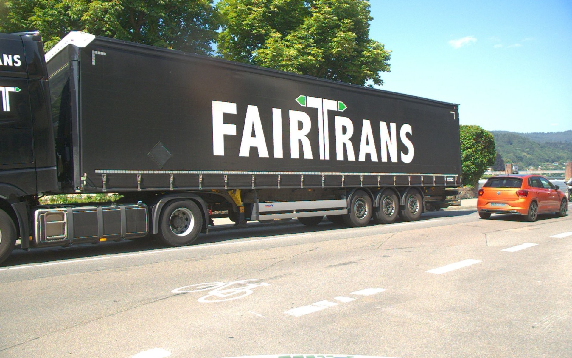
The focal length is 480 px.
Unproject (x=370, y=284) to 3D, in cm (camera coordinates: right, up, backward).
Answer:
(111, -144, -668)

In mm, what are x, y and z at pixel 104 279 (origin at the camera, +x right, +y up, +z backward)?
(-2694, -1430, -6963)

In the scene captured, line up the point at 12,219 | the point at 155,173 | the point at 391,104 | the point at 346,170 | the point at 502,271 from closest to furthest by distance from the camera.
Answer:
the point at 502,271, the point at 12,219, the point at 155,173, the point at 346,170, the point at 391,104

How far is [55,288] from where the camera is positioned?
6.50 metres

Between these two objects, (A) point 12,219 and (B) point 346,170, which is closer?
(A) point 12,219

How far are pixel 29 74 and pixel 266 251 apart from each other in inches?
207

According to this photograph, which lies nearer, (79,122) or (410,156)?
(79,122)

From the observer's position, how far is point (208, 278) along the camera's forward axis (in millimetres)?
7118

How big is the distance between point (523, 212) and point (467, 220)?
1632 millimetres

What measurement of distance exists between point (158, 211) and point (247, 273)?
3.30m

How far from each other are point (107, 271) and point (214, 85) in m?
4.86

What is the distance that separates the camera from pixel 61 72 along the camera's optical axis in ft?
32.2

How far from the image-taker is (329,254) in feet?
30.5

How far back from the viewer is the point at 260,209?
38.7 ft

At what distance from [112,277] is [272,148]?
5.68 meters

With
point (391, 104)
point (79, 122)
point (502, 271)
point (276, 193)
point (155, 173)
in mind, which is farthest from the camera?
point (391, 104)

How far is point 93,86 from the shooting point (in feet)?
30.3

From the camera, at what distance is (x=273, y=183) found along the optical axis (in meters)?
12.1

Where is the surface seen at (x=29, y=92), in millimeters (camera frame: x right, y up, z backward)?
(-4612, 1413, -8482)

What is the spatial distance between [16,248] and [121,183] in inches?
83.1

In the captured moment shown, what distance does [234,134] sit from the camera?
37.1 feet

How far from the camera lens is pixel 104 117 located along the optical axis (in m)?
9.23

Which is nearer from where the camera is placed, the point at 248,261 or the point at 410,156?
the point at 248,261
